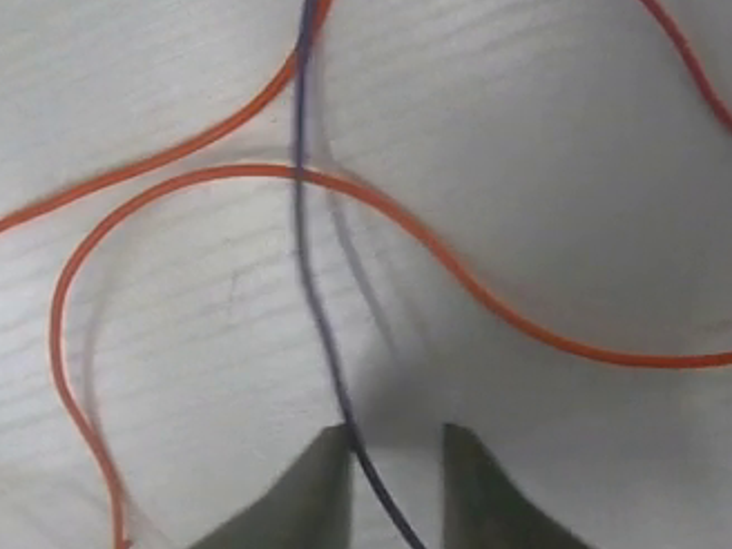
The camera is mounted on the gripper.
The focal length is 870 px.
Estimate depth: pixel <436, 409>.
around 14.7 cm
Which one is less deep in the scene, pixel <324, 469> or pixel <123, 181>?
pixel <324, 469>
How far do you reckon pixel <123, 181> is from pixel <416, 210>?
around 4.9 cm
Pixel <416, 210> — depth?
around 13.8 cm
What depth would a depth sensor at the camera report for pixel <594, 16>?
around 12.4 cm
In three-dimensional space, how far apart are pixel <434, 23> and pixel <324, 469>?
around 6.7 cm
What is the distance between the camera and pixel <228, 123>?
around 14.1 cm
